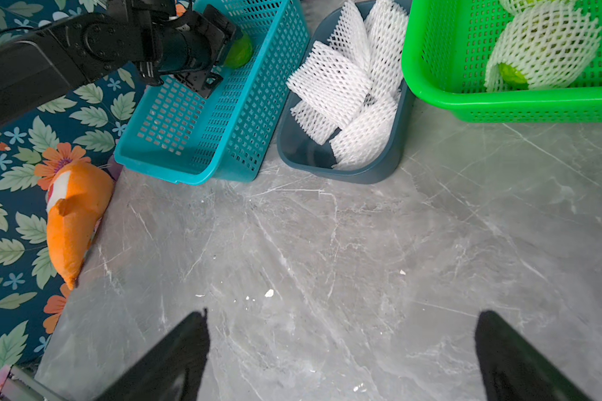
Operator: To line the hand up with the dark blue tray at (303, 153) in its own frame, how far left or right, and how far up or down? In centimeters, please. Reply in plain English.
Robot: It's 4.6 centimeters to the left and 9.6 centimeters down.
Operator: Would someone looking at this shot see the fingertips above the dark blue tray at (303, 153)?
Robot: No.
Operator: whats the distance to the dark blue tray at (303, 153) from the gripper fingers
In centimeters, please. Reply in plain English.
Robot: Distance from the fingertips to the dark blue tray: 34.0 centimeters.
